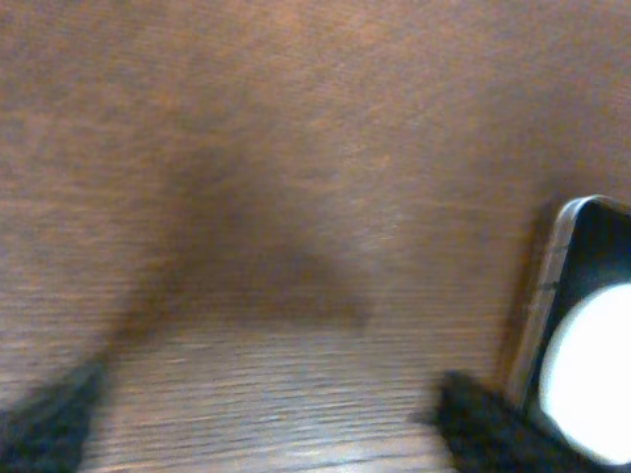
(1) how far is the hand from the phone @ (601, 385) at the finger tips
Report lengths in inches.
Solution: About 4.2 inches
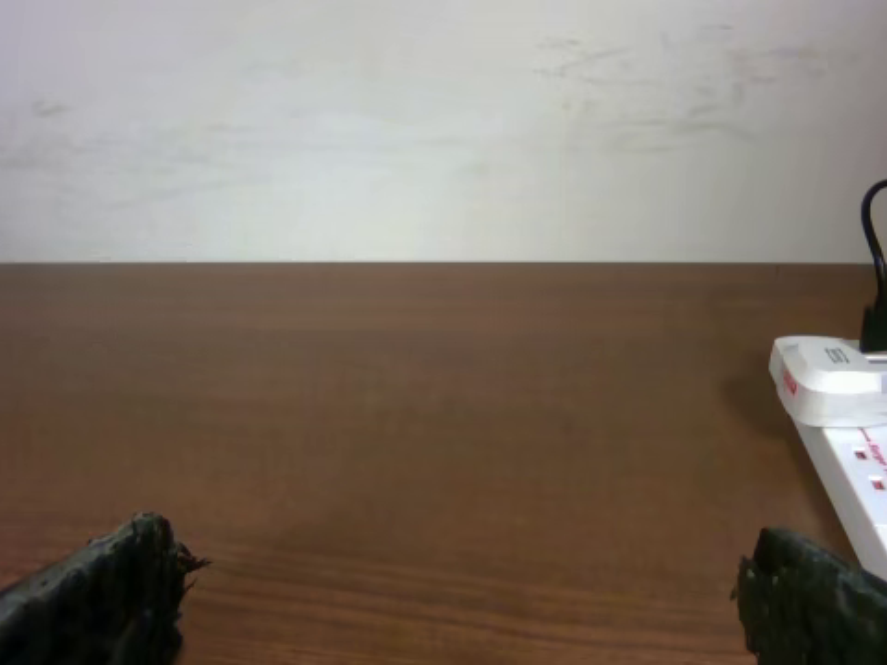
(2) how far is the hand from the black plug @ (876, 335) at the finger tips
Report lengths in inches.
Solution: About 13.0 inches
